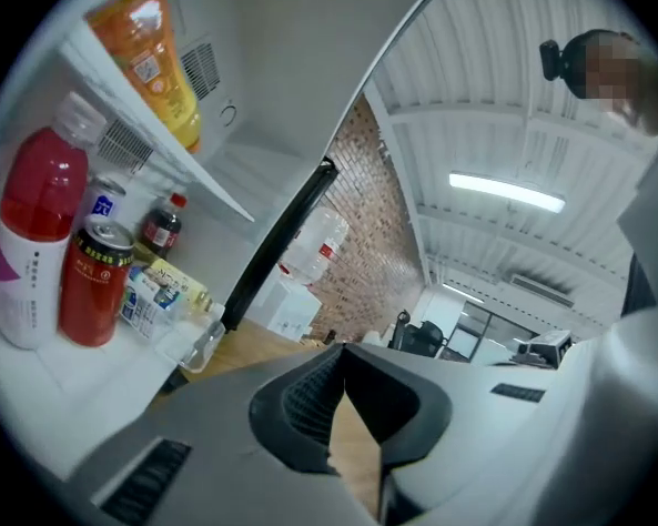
The spot at pixel (x=232, y=339) closer than 20cm to the lens?
Answer: no
please estimate depth for the spot at pixel (x=224, y=154)
I need it in cm.
Answer: Depth: 30cm.
Is the spot at pixel (x=464, y=356) nearer than 700cm to the camera or not?
Answer: yes
I need to know if the spot at pixel (x=375, y=158) is closer than 300cm to the camera.
Answer: yes
What is the direct line distance between the spot at pixel (x=484, y=299) and the spot at pixel (x=314, y=242) in cm?
Answer: Around 499cm, point to point.
What's the 3D distance the spot at pixel (x=224, y=154) to the spot at pixel (x=464, y=356) in cm?
Answer: Around 563cm, point to point.
depth of the spot at pixel (x=314, y=242)
I need it in cm.
Answer: The depth is 91cm.
